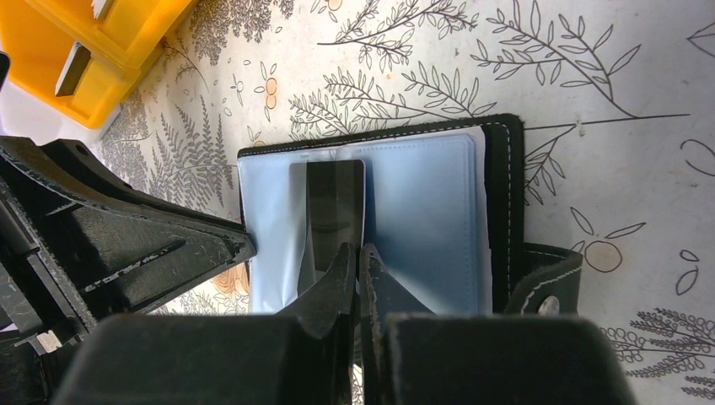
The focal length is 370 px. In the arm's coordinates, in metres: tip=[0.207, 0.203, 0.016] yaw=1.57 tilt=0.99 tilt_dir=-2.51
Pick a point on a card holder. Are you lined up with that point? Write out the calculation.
Card holder: at (522, 261)
Where the gripper would land, going straight down: (380, 245)
Error right in the image ≈ 0.061 m
Error up in the image ≈ 0.004 m
Image right, in the arm's axes = (cos(yaw), sin(yaw)) = (cos(1.57), sin(1.57)) = (0.001, 1.000)
Image up, in the arm's axes = (-sin(yaw), cos(yaw)) = (-1.000, 0.001)
Move = error right × image right + error up × image up = 0.061 × (0.001, 1.000) + 0.004 × (-1.000, 0.001) = (-0.004, 0.061) m
New position = tip + move = (0.207, 0.203) + (-0.004, 0.061) = (0.203, 0.264) m
Length of the move = √((-0.004)² + 0.061²) = 0.061 m
Lined up (within 0.02 m)? 0.061 ≥ 0.02, so no
